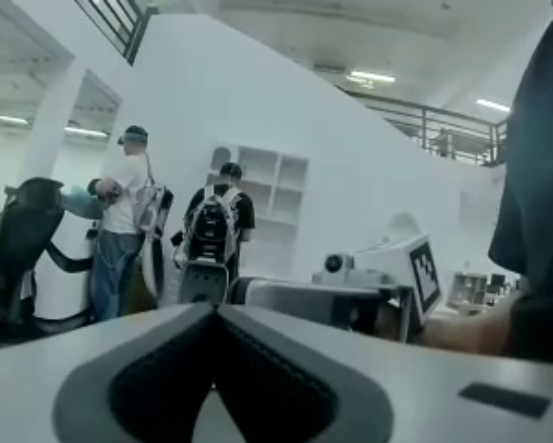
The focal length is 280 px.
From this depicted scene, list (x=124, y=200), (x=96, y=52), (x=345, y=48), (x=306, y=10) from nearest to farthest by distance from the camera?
(x=124, y=200) → (x=96, y=52) → (x=306, y=10) → (x=345, y=48)

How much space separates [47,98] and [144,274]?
1.922 meters

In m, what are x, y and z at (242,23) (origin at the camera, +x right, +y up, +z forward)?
(-0.584, 4.383, 5.229)

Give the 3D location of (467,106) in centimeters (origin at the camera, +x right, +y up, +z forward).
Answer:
(444.2, 239.7, 566.0)

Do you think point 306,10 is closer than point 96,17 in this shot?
No

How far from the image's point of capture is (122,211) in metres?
1.803

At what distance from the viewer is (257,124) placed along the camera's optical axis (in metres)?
2.698

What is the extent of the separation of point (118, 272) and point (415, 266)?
209.2cm

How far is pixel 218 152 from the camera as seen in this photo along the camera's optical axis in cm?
260.6

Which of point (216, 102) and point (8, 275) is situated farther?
point (216, 102)

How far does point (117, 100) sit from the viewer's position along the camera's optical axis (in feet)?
9.495

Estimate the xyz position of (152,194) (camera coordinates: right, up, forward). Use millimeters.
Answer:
(-903, 182, 1893)

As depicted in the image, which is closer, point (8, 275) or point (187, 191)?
point (8, 275)

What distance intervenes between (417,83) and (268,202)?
20.634ft

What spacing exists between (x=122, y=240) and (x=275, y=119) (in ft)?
6.102

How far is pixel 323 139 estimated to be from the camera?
272.1cm

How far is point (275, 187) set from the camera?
2583mm

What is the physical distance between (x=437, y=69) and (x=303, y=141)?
5360 millimetres

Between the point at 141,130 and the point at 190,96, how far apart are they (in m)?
1.051

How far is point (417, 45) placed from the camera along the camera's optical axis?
202.03 inches

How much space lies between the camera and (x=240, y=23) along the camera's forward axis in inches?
206.03

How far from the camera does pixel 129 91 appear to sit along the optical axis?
9.218 ft

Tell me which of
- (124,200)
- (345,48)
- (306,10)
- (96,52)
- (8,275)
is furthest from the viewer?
(345,48)
